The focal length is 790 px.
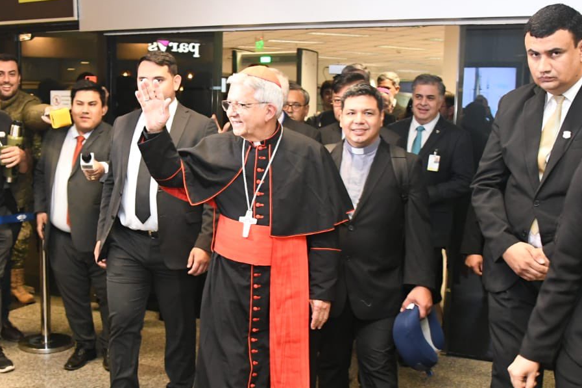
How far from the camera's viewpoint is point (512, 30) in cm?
463

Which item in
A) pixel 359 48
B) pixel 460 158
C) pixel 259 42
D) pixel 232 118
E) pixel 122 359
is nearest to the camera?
pixel 232 118

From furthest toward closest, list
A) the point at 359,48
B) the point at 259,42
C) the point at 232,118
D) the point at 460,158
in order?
the point at 359,48, the point at 259,42, the point at 460,158, the point at 232,118

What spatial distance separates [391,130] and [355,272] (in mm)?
1621

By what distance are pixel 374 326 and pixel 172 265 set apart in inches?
38.7

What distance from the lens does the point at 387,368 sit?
3.38 meters

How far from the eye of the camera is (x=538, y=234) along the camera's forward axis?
2917 millimetres

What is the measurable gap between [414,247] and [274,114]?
2.77ft

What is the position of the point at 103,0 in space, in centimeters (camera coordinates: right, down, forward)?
(-135, -139, 562)

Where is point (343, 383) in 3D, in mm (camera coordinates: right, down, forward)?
(245, 893, 3751)

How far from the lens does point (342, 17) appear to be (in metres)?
4.79

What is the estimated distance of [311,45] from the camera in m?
6.94

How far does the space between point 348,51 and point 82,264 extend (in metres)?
4.34

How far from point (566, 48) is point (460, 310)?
8.40 ft

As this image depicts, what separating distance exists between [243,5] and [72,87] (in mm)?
1263

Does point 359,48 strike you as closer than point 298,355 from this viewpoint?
No

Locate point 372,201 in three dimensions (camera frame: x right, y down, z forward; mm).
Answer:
(340, 31, 3381)

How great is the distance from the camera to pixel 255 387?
3.06 m

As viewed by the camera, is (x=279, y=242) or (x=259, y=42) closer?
(x=279, y=242)

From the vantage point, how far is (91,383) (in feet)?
14.1

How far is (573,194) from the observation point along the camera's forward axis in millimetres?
2263

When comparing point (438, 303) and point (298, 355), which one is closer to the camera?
point (298, 355)

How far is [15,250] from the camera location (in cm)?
554
